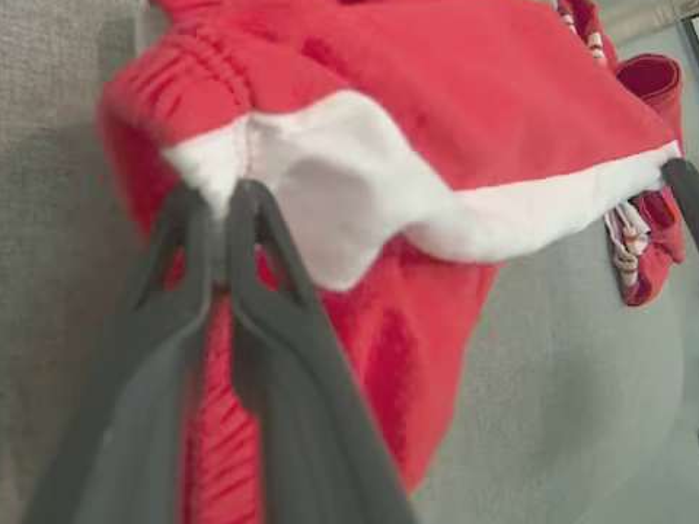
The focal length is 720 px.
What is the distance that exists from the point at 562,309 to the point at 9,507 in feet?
0.992

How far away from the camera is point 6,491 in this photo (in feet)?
0.404

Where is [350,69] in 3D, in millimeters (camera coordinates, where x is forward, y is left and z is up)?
(140, -1, 38)

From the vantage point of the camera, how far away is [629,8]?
3041 mm

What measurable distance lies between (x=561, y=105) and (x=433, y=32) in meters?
0.068

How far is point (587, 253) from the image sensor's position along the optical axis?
42.6 cm

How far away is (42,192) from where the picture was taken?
0.434 feet

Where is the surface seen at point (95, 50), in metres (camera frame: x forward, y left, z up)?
(0.147, 0.056, 0.047)

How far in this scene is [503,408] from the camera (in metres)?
0.307

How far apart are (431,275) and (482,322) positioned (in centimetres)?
13.6

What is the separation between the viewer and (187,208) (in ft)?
0.306

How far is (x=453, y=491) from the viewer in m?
0.267

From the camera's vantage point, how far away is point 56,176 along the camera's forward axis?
0.135 meters

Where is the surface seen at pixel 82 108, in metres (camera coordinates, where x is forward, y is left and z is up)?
(0.142, 0.056, 0.033)

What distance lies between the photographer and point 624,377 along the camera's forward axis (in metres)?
0.461
